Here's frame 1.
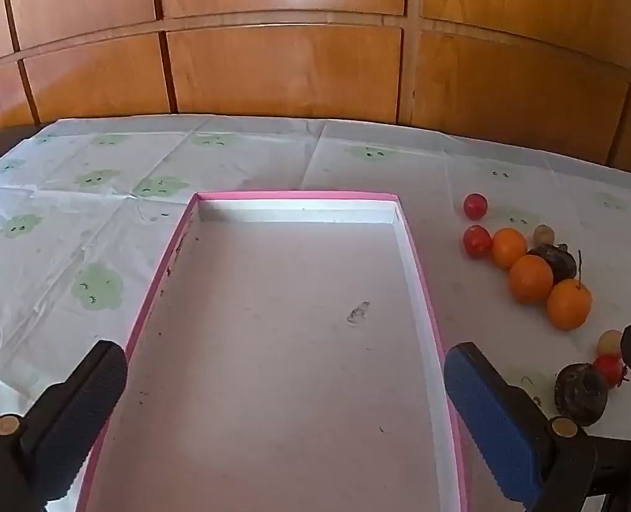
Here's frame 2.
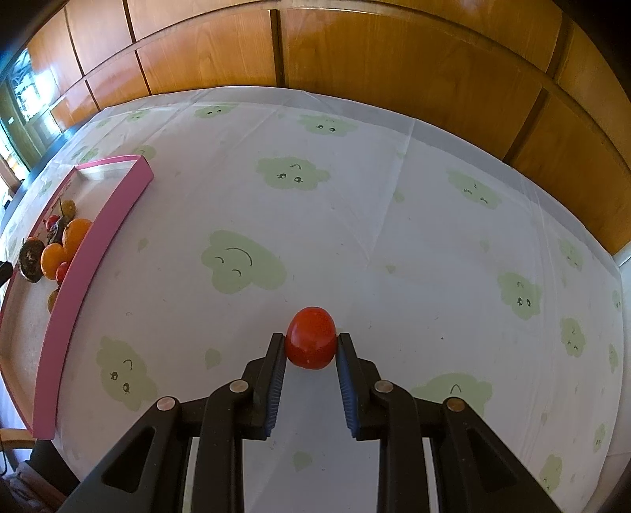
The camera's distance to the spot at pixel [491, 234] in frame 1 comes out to 35 cm.
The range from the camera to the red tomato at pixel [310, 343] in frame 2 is 11 cm.
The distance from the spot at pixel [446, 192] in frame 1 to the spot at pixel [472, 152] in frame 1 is 12 cm.
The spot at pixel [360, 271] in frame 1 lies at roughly 30 cm from the camera.
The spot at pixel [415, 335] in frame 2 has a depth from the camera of 14 cm.
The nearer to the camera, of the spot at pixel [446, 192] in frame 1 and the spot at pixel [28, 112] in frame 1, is the spot at pixel [446, 192] in frame 1.
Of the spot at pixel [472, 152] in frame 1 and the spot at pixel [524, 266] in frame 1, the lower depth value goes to the spot at pixel [524, 266] in frame 1.
